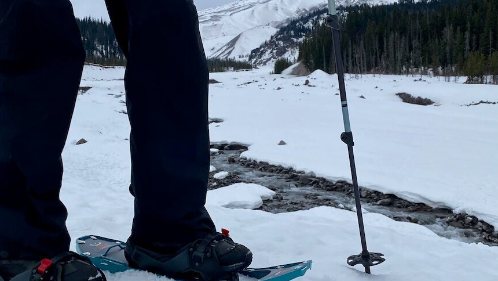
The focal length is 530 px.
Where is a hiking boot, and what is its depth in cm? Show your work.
Position in the image: (193, 259)
Edges: (125, 258), (251, 260)
Apparent size = sqrt((251 - 125)^2 + (260 - 258)^2) = 126 px
True size: about 27.7 cm
Depth = focal length * true size / apparent size = 530 * 27.7 / 126 = 116.5 cm
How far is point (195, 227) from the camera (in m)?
1.21
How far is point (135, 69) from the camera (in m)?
1.20
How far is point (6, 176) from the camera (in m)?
1.01
